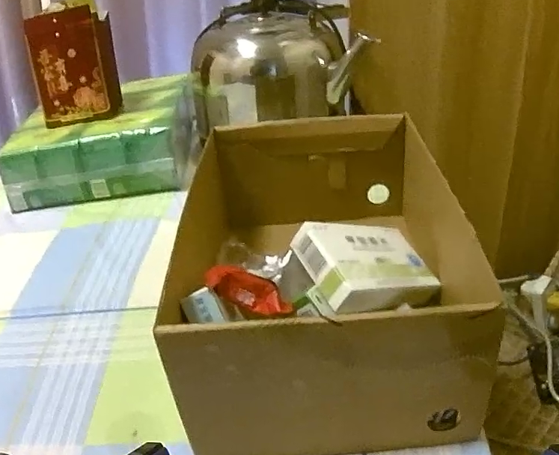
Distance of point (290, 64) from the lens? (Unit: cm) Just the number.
74.2
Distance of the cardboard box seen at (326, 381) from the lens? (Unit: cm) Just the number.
33.8
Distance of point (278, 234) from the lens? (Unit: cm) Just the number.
64.5
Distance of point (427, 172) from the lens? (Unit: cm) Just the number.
50.4
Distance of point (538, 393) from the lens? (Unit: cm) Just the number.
79.4
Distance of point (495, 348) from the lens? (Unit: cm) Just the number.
32.7
